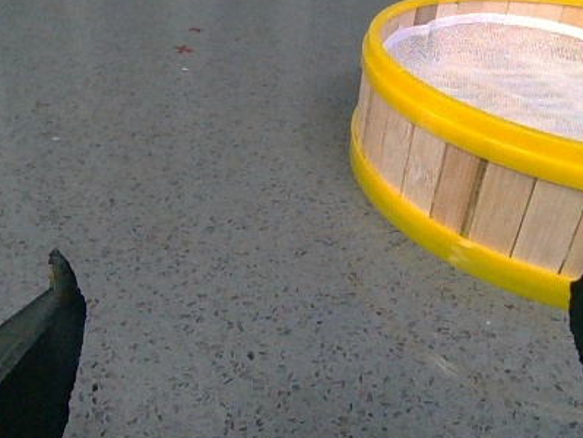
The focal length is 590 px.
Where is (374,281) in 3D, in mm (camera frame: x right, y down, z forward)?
(32, 24, 230)

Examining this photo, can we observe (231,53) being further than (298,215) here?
Yes

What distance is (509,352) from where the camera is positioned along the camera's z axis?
20.6 cm

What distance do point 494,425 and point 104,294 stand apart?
138 millimetres

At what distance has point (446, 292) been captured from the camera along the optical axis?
22.8 centimetres

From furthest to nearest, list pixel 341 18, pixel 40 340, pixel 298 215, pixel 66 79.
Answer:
pixel 341 18, pixel 66 79, pixel 298 215, pixel 40 340

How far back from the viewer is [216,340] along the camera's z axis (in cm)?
19.9

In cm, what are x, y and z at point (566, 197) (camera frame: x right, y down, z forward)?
(9.4, -0.7, 20.1)

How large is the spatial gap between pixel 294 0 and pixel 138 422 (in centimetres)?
47.1

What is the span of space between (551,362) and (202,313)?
0.121m

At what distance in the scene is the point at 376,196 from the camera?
26.5cm

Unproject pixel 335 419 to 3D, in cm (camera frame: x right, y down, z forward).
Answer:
(1.3, 6.0, 17.9)

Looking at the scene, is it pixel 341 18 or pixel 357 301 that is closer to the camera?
pixel 357 301

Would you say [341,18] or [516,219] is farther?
[341,18]

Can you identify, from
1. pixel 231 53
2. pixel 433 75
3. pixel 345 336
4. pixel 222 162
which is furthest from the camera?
pixel 231 53

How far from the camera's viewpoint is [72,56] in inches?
15.79

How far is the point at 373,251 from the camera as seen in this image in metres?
0.244

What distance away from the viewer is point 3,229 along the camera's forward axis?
0.239 m

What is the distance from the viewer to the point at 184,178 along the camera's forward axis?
280 mm

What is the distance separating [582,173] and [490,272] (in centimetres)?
5.4

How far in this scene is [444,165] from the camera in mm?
225

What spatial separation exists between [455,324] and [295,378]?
0.209ft

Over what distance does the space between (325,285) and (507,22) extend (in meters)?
0.237
